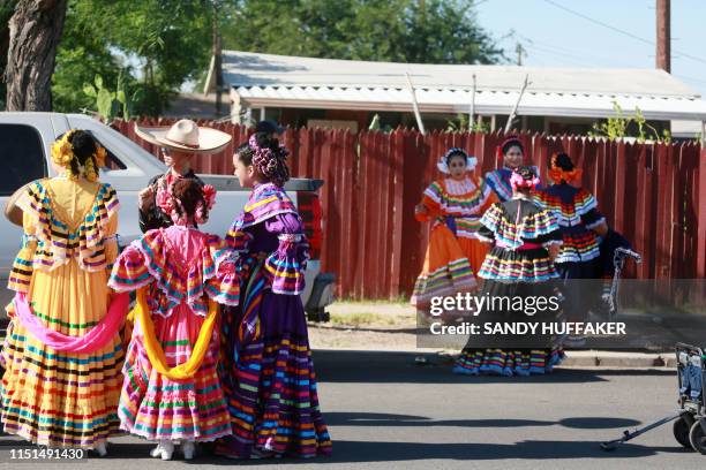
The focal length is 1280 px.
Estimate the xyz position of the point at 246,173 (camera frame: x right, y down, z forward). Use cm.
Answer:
(-65, -38, 787)

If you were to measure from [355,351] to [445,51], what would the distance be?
40.4 meters

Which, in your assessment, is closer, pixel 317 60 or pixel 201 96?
pixel 317 60

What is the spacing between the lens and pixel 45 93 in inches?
546

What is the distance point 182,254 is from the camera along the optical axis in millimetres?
7398

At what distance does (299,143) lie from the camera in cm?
1560

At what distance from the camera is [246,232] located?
7.76 metres

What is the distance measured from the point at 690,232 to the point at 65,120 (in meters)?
9.20

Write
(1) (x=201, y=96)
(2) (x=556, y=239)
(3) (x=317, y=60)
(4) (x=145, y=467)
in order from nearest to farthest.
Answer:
(4) (x=145, y=467)
(2) (x=556, y=239)
(3) (x=317, y=60)
(1) (x=201, y=96)

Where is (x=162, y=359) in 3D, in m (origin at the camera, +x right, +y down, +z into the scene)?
(-1.08, 0.71, 7.25)

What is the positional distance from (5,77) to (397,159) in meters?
4.71

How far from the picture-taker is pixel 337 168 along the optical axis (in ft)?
51.3

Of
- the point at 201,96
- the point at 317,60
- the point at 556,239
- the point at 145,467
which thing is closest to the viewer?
the point at 145,467

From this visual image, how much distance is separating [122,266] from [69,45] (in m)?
27.5

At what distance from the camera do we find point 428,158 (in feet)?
51.6

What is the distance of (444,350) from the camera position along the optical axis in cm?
1282

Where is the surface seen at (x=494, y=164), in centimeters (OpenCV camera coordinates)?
(174, -87, 1581)

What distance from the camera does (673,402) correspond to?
33.8ft

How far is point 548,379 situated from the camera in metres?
11.4

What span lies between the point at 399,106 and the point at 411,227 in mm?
10860

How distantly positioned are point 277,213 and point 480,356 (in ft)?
14.3

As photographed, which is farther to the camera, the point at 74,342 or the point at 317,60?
the point at 317,60

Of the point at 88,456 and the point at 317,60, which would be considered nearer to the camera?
the point at 88,456
